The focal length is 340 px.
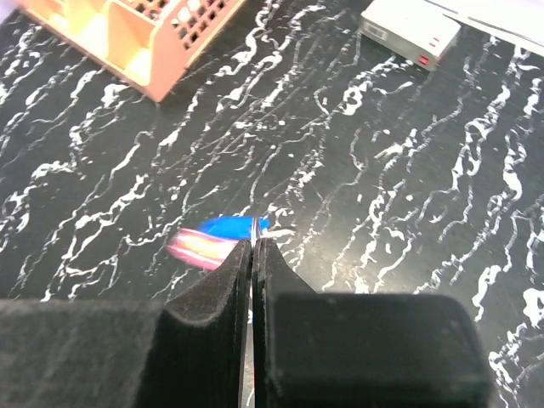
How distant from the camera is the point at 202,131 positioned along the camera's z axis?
1.501 ft

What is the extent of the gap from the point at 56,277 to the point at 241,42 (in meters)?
0.410

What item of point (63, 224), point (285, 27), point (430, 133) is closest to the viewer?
point (430, 133)

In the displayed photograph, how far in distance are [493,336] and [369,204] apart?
387 mm

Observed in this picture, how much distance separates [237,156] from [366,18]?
24.9 centimetres

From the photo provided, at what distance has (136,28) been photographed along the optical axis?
0.445 m

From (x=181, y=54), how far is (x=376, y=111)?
276mm

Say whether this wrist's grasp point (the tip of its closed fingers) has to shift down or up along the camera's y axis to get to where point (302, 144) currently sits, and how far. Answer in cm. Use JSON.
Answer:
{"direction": "up", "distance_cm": 9.9}

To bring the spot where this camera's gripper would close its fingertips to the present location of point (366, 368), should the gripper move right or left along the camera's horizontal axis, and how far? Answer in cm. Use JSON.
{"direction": "right", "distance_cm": 1.7}

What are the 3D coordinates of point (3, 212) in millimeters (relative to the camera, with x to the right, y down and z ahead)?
(-377, 7, 464)

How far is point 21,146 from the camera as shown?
0.486m

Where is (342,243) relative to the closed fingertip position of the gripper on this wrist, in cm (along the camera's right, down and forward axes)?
(9.1, 2.7, 25.1)

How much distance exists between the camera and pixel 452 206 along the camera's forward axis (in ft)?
1.296

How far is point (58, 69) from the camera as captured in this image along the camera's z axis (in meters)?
0.512

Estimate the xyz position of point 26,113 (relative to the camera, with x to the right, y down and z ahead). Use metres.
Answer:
(-0.371, -0.141, 0.499)

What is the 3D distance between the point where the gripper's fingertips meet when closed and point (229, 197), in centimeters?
28.6

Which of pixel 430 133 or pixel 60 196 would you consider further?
pixel 60 196

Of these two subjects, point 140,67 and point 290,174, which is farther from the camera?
point 140,67

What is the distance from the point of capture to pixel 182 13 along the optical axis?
0.421m

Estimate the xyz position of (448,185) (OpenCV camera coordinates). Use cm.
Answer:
(21.2, -2.6, 40.1)

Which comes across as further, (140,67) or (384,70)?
(140,67)

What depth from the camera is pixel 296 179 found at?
42.5 centimetres

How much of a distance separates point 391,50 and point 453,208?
0.230m

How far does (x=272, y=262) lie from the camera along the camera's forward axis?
0.112 m

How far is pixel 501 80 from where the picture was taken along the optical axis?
426mm

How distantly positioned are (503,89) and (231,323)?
1.617ft

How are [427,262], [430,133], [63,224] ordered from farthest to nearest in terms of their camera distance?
[63,224]
[430,133]
[427,262]
